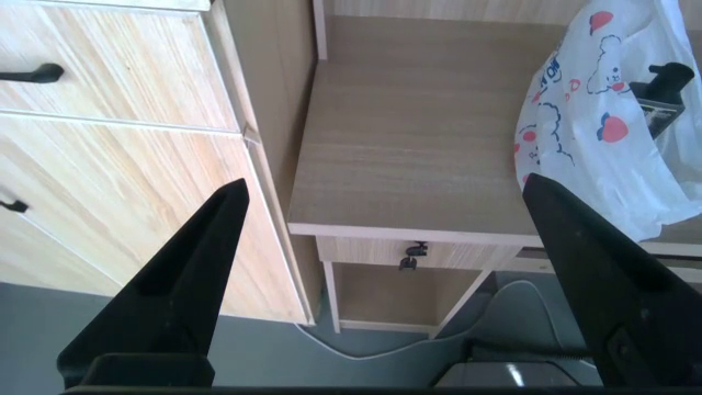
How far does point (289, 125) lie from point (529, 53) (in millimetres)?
463

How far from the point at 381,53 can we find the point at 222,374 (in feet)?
3.090

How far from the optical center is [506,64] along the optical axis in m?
0.638

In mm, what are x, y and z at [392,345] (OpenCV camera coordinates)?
(124, 401, 1068)

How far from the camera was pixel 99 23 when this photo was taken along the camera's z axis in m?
0.292

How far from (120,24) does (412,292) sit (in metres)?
0.908

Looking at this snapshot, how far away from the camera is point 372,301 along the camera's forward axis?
3.329 feet

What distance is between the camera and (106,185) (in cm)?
50.1

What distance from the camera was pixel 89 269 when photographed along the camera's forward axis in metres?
0.839

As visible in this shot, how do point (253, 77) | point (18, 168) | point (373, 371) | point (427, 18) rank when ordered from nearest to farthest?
point (253, 77) < point (18, 168) < point (427, 18) < point (373, 371)

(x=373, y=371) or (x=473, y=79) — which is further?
(x=373, y=371)

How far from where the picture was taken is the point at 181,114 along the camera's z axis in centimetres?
36.9

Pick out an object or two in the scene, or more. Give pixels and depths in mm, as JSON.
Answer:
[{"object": "drawer fronts", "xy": [98, 143], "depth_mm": 423}]

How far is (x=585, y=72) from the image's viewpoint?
399 mm

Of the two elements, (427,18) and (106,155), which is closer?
(106,155)

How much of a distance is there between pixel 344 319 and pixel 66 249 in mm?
656

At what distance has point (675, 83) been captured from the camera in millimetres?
425

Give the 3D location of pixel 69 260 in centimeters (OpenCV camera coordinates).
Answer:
(-61.6, 11.6, 80.2)
